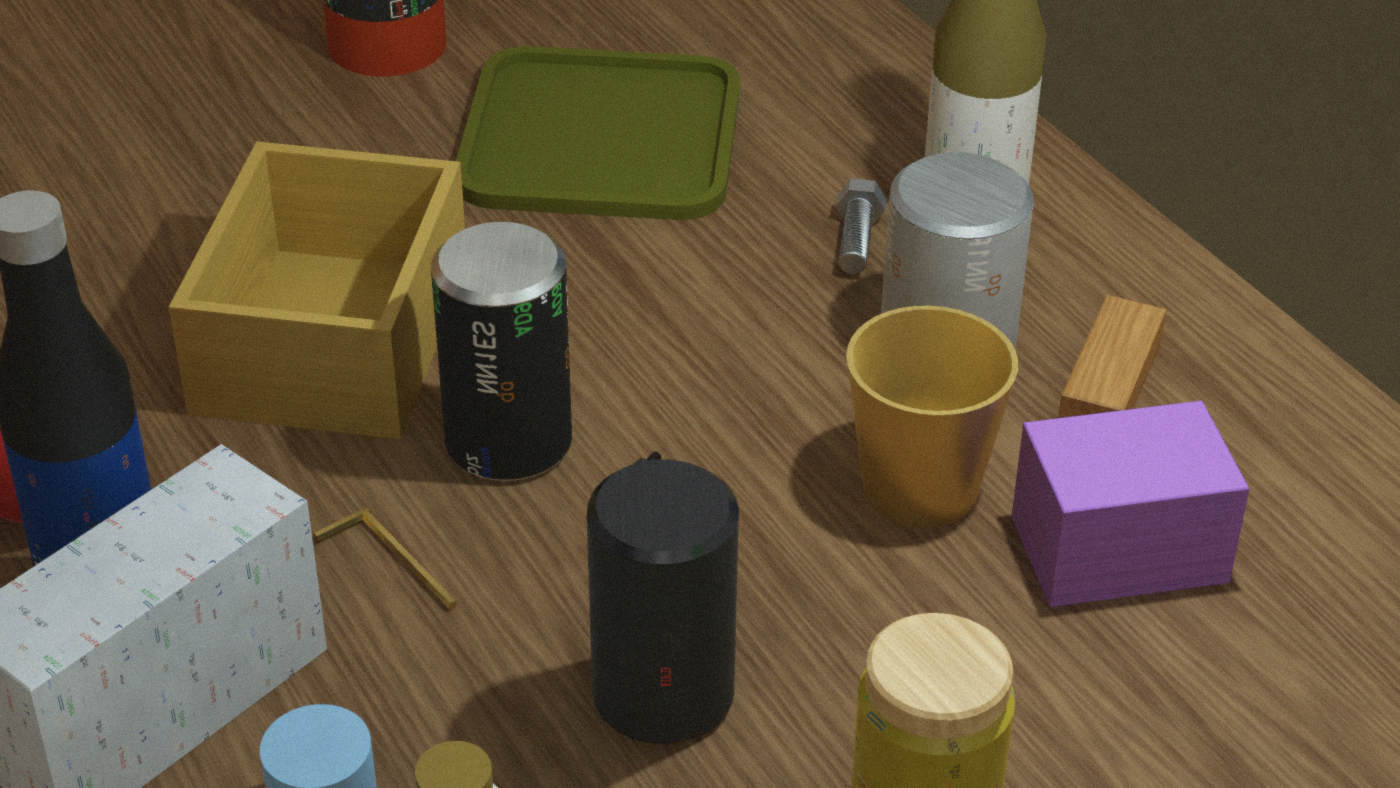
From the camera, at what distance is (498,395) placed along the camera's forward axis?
3.895ft

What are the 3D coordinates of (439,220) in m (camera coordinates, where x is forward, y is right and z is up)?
(1.286, -0.139, 0.093)

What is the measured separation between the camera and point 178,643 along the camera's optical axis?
3.442 feet

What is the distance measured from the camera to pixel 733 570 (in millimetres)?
1050

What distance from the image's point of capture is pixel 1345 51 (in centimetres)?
277.9

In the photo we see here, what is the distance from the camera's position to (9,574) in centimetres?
117.6

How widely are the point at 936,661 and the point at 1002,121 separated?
0.423 m

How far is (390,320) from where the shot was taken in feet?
3.981

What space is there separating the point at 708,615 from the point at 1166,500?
23.6 cm

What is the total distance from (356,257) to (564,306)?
0.743 feet

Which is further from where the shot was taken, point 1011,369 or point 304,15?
point 304,15

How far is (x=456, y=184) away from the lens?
1.316 m

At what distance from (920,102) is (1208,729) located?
20.72 inches

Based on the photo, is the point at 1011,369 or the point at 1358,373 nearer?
the point at 1011,369

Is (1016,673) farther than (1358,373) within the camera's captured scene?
No

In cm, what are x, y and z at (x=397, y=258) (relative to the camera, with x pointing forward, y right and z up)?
(136.1, -17.1, 7.7)

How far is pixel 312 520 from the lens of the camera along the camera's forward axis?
3.960 ft
